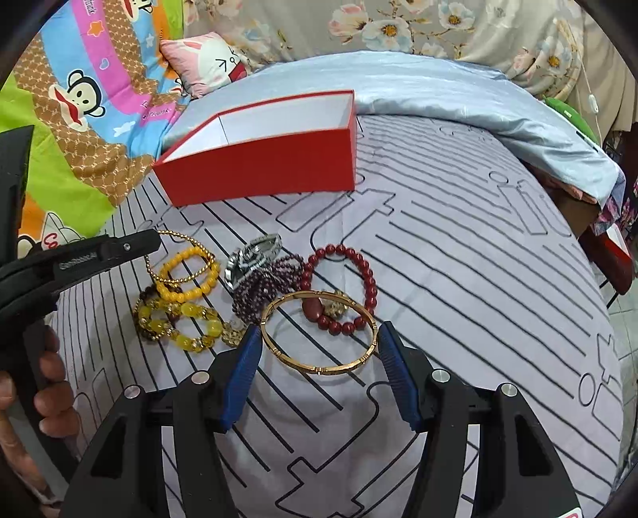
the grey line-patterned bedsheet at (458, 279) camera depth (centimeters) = 15.5
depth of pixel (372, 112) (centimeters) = 35.9
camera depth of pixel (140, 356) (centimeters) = 15.2
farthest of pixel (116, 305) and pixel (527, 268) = pixel (116, 305)
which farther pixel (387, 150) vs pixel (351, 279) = pixel (387, 150)
